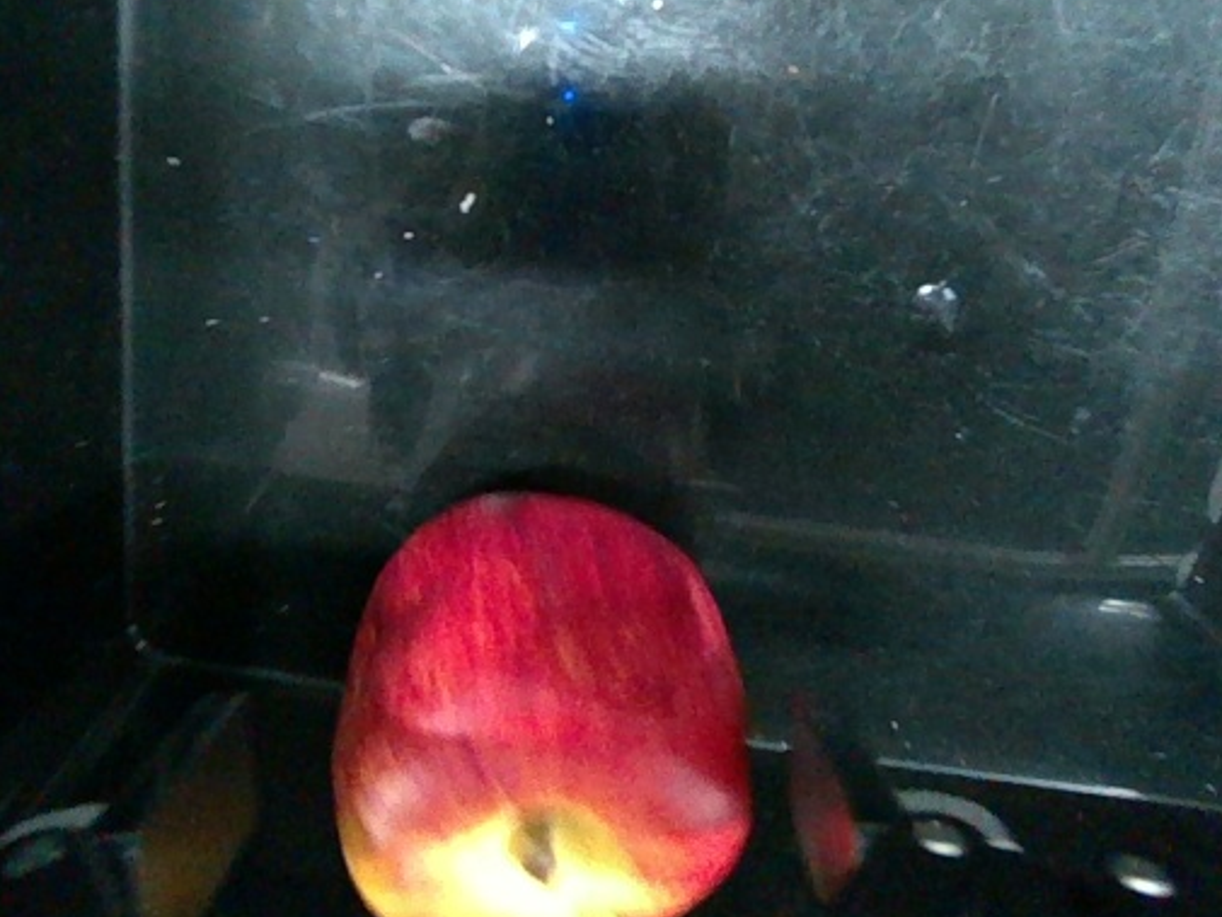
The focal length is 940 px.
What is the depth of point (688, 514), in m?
0.192
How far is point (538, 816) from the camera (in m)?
0.134
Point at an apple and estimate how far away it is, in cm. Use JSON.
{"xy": [543, 760], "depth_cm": 13.5}
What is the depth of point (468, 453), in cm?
18.7
